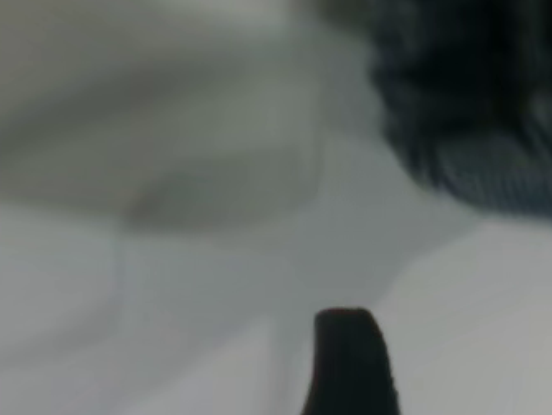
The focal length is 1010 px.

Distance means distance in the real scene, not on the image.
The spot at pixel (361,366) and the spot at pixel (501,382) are 69 millimetres apart.
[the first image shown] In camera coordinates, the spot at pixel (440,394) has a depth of 168 millimetres.
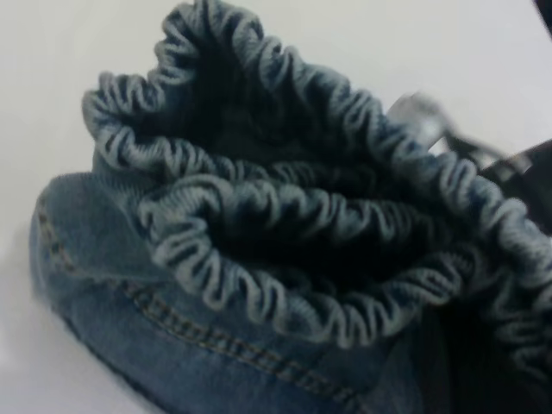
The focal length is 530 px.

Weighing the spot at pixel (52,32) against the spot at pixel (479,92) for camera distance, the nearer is the spot at pixel (52,32).
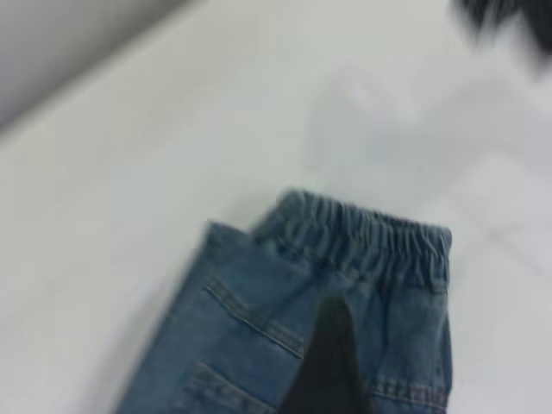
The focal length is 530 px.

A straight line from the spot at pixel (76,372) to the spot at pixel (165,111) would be 212 millimetres long.
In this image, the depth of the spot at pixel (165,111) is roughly 435 millimetres.
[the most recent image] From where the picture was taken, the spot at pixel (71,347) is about 346 millimetres away.
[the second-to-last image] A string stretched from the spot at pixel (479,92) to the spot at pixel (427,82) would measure 63 millimetres.
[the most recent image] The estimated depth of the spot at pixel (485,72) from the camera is 500 millimetres.
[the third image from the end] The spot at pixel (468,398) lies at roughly 171 millimetres from the camera.
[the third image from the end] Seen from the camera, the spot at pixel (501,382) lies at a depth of 173 millimetres.
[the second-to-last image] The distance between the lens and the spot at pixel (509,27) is 575 millimetres.
